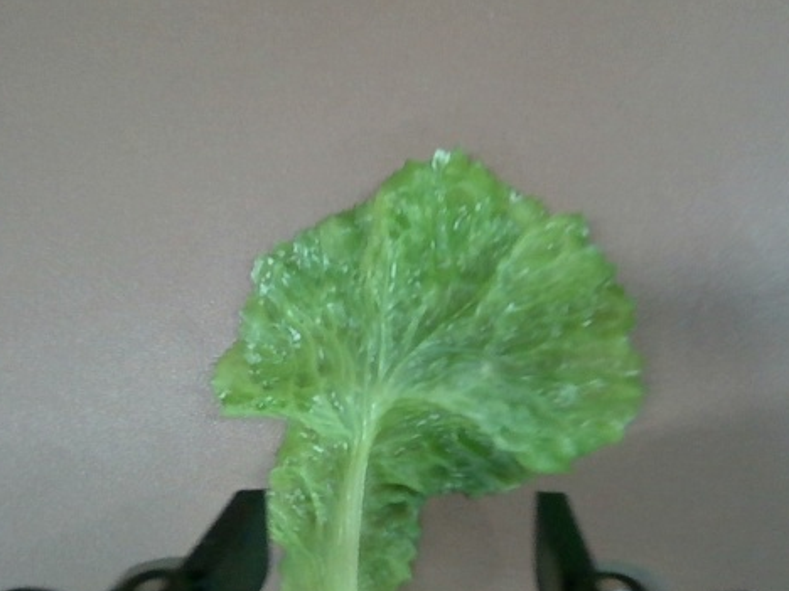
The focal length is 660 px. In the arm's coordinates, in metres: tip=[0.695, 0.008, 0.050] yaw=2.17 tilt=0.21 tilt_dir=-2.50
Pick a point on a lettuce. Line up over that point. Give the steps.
Lettuce: pixel (437, 357)
Spot straight below the gripper: (410, 504)
Gap right in the image ≈ 0.009 m
Gap up in the image ≈ 0.047 m
Image right, in the arm's axes = (cos(yaw), sin(yaw)) = (cos(2.17), sin(2.17)) = (-0.564, 0.826)
Image up, in the arm's axes = (-sin(yaw), cos(yaw)) = (-0.826, -0.564)
Move = gap right × image right + gap up × image up = 0.009 × (-0.564, 0.826) + 0.047 × (-0.826, -0.564) = (-0.044, -0.019) m
Target = tip + move = (0.695, 0.008) + (-0.044, -0.019) = (0.651, -0.011) m
Distance to move = √((-0.044)² + (-0.019)²) = 0.048 m
Already lined up (within 0.02 m)? 0.048 ≥ 0.02, so no
